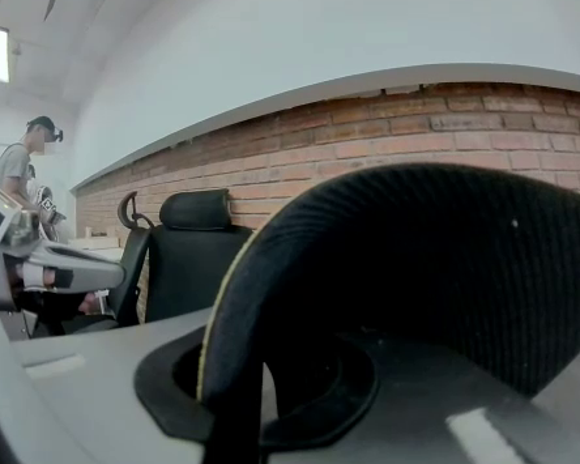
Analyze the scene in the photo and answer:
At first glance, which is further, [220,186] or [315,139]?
[220,186]

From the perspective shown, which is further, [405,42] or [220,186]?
[220,186]

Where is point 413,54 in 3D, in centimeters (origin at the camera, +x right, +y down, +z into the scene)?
(33.1, -42.9, 34.4)

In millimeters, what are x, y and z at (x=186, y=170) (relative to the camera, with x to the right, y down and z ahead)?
(-532, -309, 894)

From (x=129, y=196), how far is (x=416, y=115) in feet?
3.786

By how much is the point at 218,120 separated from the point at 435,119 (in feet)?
2.461

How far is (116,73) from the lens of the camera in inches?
43.67

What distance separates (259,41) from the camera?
1.656ft

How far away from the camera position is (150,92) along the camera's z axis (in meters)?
0.817

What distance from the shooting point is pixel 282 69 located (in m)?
0.490

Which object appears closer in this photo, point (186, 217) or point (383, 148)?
point (383, 148)

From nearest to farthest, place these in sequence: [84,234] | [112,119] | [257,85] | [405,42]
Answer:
[405,42], [257,85], [112,119], [84,234]

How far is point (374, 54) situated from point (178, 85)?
0.868 metres

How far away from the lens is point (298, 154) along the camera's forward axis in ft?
2.130

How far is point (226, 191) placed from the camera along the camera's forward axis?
0.712 m

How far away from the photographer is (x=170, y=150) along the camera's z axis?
3.090 feet

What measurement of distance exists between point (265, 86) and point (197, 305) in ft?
2.624

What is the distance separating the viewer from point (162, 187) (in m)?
0.995

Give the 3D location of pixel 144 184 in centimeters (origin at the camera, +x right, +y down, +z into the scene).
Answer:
(-97.5, -29.6, 108.9)

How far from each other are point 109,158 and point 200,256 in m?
1.347

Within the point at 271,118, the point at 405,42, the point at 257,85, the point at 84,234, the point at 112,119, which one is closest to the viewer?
the point at 405,42

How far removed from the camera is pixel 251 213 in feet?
2.449

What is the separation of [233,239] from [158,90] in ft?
3.132
